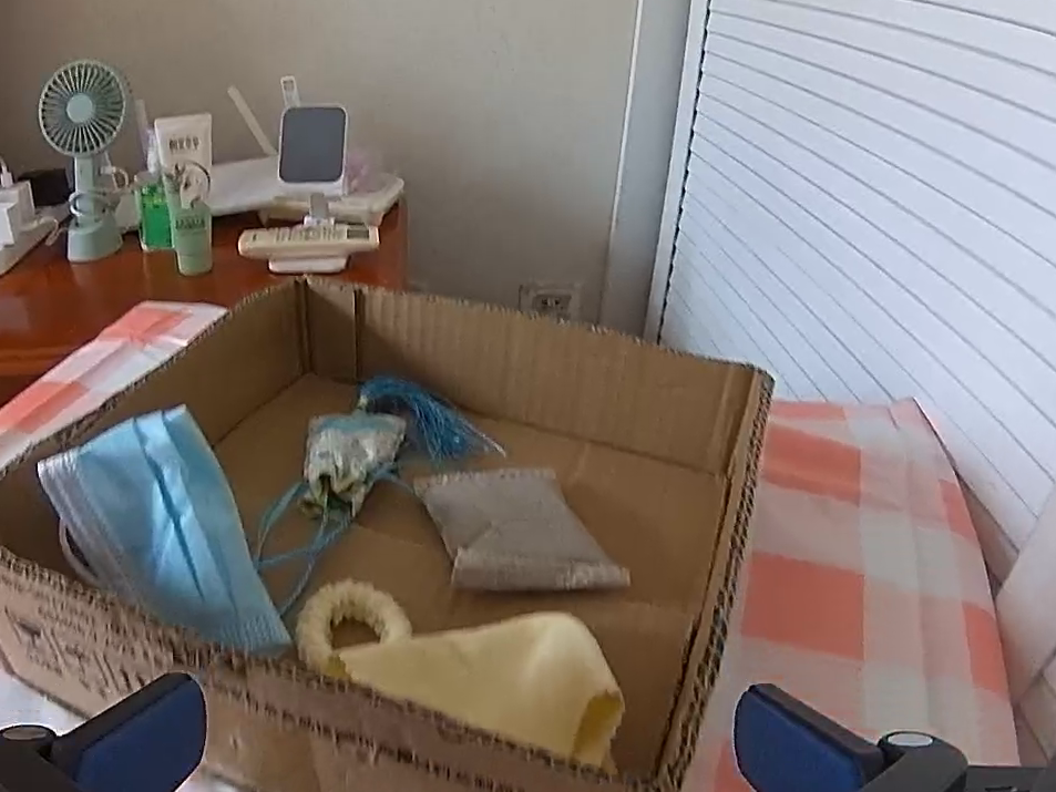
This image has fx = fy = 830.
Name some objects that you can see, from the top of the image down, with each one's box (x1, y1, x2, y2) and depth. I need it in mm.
- green desk fan: [38, 60, 129, 264]; 712 mm
- clear plastic bag: [345, 146, 390, 195]; 893 mm
- blue face mask: [38, 408, 290, 651]; 267 mm
- blue cord: [254, 464, 409, 618]; 345 mm
- gray packet: [414, 469, 629, 592]; 326 mm
- cream scrunchie: [295, 580, 412, 678]; 299 mm
- beige cloth: [336, 613, 624, 767]; 267 mm

